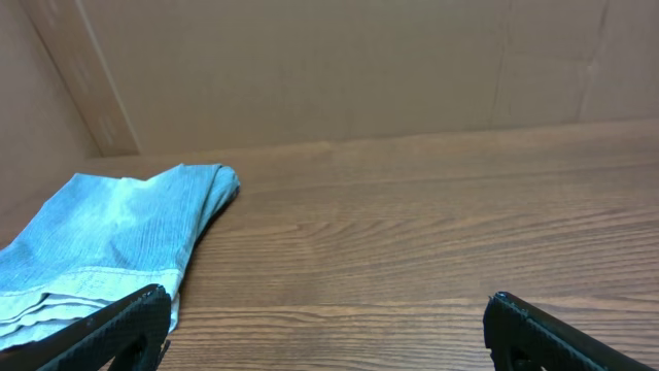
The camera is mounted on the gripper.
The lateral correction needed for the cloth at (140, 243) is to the left.
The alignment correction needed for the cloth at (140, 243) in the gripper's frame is 0.19 m left and 0.13 m down.
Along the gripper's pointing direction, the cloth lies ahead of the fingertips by 0.21 m.
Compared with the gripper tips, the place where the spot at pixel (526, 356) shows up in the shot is lower.
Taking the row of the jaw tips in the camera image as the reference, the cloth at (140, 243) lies above it.
